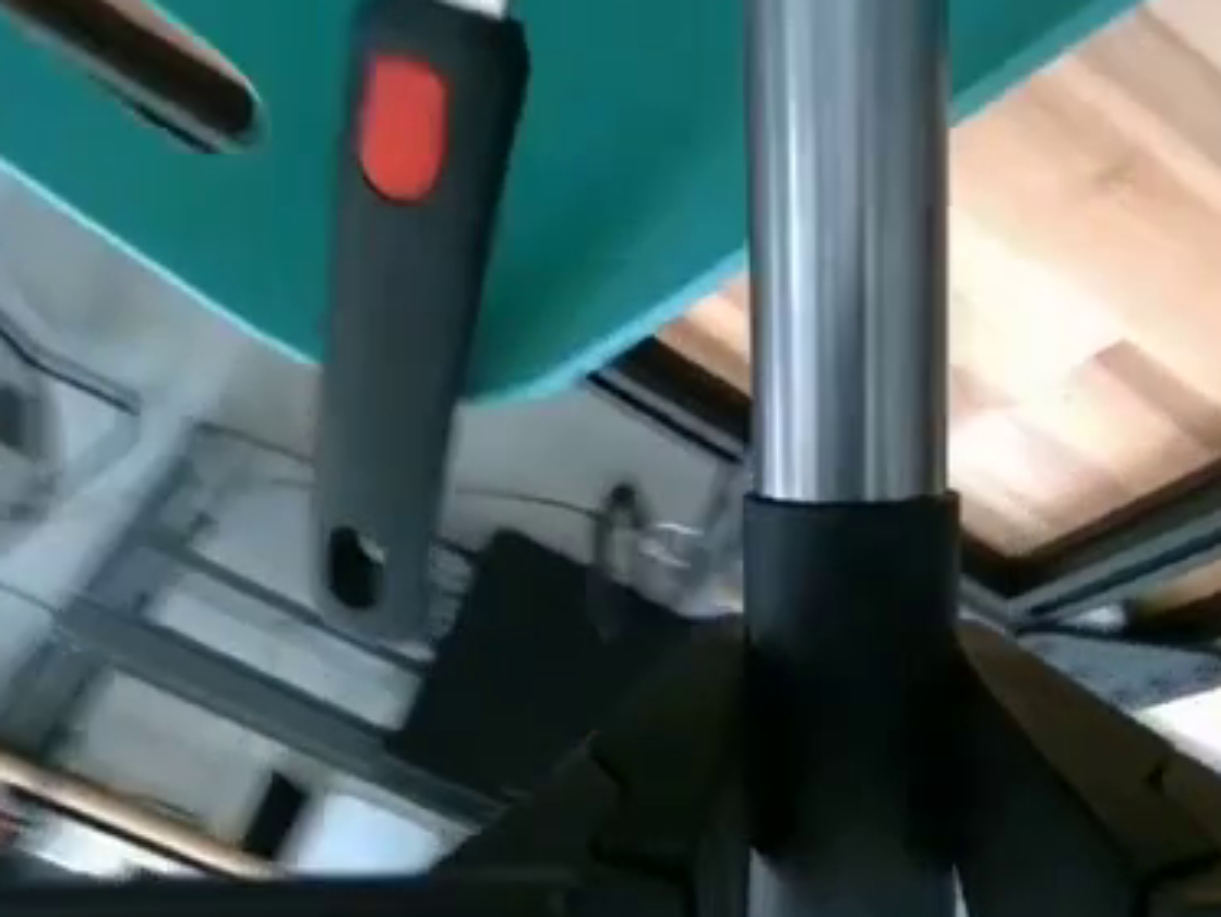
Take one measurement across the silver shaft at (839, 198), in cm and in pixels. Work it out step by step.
Real size ≈ 1.6 cm
Opposite edges: (754, 198), (944, 198)
Apparent size = 944 - 754 = 190 px
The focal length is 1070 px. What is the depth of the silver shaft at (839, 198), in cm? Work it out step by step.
Depth = focal length × real size / apparent size = 1070 × 1.6 / 190 = 9.0 cm
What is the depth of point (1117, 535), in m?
0.35
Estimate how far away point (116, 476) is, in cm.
237.1
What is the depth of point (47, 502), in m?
2.31
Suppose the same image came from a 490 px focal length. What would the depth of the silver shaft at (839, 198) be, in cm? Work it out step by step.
Depth = focal length × real size / apparent size = 490 × 1.6 / 190 = 4.1 cm
